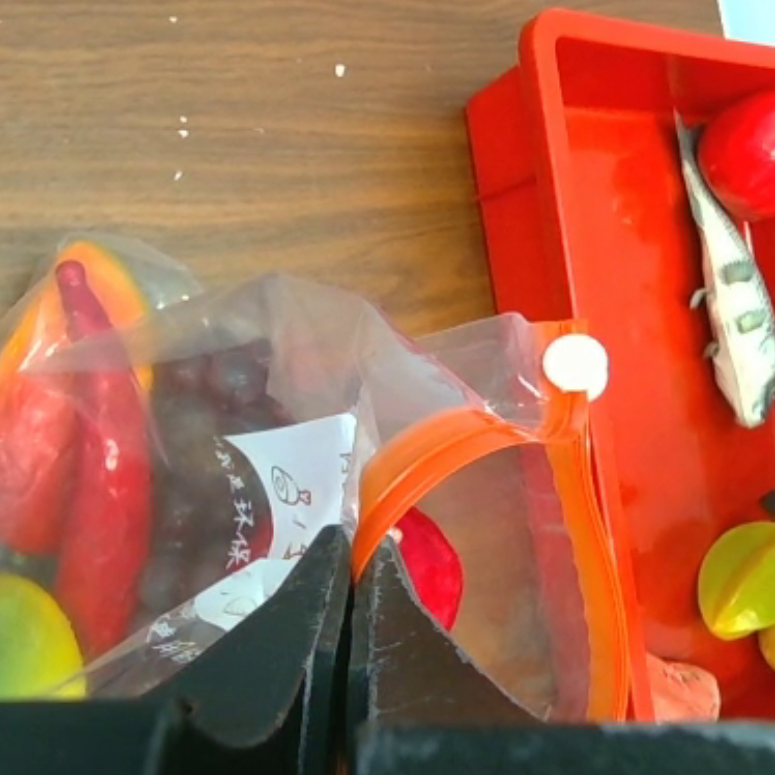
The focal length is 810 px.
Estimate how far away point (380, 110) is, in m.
0.419
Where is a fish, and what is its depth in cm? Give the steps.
Position in the image: (747, 355)
Edge pixels: (675, 113), (765, 421)
Span in the image = sqrt((765 - 675)^2 + (421 - 113)^2) = 321 px
Physical span ≈ 21.4 cm
Distance from the camera = focal length * physical span / span in the image = 810 * 21.4 / 321 = 54.0 cm
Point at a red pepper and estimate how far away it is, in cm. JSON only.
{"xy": [106, 535], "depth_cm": 31.5}
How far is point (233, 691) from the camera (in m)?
0.077
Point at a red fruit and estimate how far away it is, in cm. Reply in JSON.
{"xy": [765, 156], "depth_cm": 50.6}
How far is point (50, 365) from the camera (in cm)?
31.5
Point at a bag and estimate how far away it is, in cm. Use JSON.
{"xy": [156, 436], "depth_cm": 33.8}
